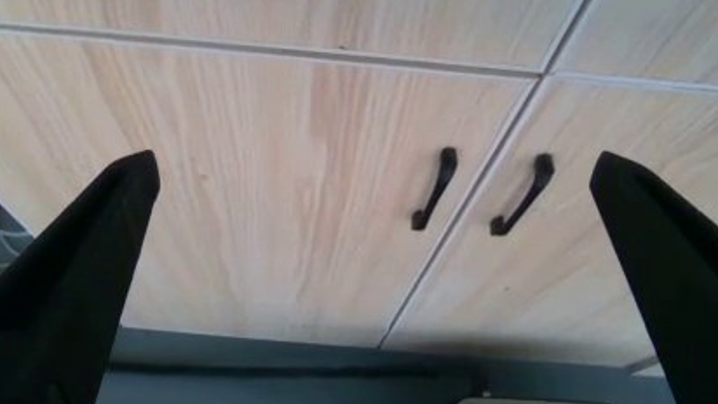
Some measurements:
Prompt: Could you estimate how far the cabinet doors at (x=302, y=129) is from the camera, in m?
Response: 0.403 m

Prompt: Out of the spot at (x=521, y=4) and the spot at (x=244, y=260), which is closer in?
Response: The spot at (x=521, y=4)

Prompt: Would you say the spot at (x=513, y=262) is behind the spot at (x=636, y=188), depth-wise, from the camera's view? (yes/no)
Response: Yes

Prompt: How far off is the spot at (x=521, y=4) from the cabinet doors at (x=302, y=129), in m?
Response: 0.171 m

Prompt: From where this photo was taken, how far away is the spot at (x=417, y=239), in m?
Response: 0.560 m

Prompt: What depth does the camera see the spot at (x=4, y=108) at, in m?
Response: 0.397 m

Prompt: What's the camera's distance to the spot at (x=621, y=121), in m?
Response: 0.383 m

